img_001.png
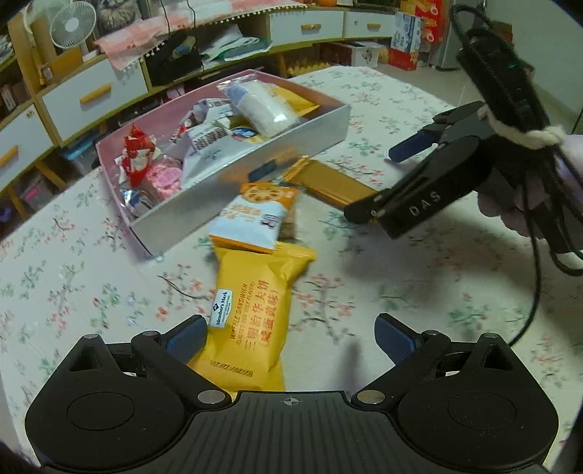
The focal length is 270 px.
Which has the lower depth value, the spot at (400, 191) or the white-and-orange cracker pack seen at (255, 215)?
spot at (400, 191)
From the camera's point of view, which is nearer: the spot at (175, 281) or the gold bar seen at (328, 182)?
spot at (175, 281)
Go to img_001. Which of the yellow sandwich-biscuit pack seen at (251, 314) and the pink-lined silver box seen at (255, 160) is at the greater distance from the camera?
pink-lined silver box
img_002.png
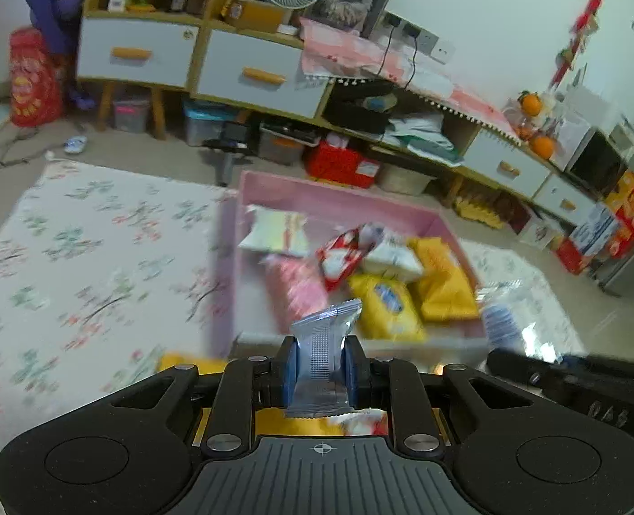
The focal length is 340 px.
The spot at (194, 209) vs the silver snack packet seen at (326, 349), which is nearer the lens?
silver snack packet seen at (326, 349)
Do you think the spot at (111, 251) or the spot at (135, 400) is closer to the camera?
spot at (135, 400)
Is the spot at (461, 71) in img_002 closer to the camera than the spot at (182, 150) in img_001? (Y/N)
N.
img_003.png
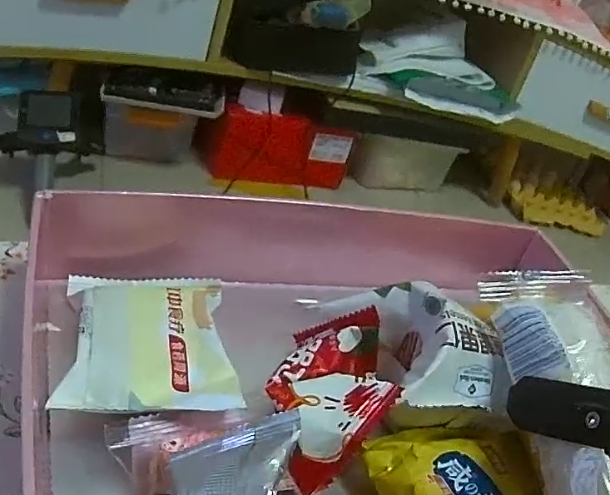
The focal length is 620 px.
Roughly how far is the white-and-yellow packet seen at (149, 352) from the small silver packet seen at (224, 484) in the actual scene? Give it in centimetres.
8.6
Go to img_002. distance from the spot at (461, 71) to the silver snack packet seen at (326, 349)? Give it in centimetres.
139.8
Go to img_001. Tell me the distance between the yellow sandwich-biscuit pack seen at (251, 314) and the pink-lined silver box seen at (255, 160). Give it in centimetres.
13.5
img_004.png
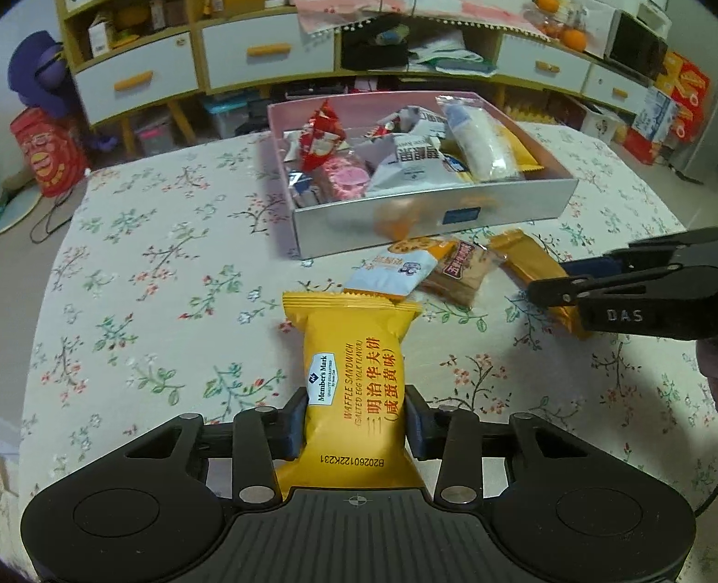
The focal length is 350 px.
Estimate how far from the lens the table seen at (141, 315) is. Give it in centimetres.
21.2
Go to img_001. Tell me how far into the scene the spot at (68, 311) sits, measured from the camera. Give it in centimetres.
18.6
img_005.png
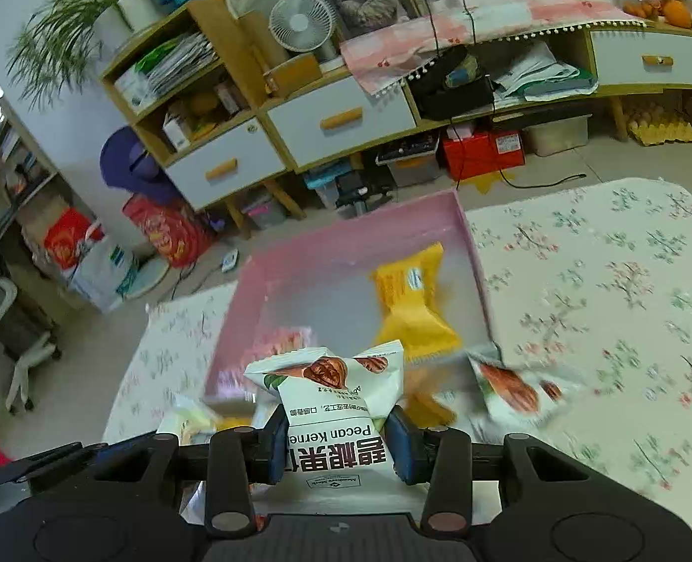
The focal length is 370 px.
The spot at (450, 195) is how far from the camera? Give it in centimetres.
35.4
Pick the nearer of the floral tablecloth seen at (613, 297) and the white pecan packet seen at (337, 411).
white pecan packet
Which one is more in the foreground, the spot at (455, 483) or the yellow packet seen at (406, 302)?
spot at (455, 483)
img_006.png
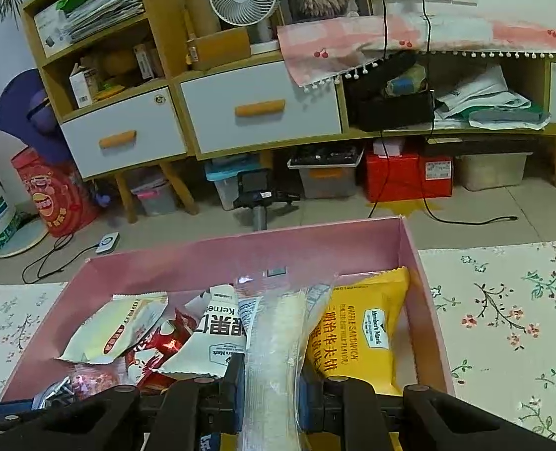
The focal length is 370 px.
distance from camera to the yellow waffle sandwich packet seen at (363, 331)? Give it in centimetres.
15.4
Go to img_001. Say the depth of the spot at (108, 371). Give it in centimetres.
6.1
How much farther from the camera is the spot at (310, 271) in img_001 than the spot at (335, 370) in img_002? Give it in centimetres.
8.1
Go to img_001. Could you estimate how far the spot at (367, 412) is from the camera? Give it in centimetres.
5.4
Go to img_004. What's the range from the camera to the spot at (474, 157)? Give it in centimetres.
26.9
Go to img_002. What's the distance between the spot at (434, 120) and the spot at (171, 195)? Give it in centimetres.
99.8
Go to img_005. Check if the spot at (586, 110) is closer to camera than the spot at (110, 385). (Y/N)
Y.
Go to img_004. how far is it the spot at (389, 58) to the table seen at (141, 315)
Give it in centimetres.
98.9
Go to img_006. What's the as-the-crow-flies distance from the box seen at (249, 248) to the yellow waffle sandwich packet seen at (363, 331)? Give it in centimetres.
12.1
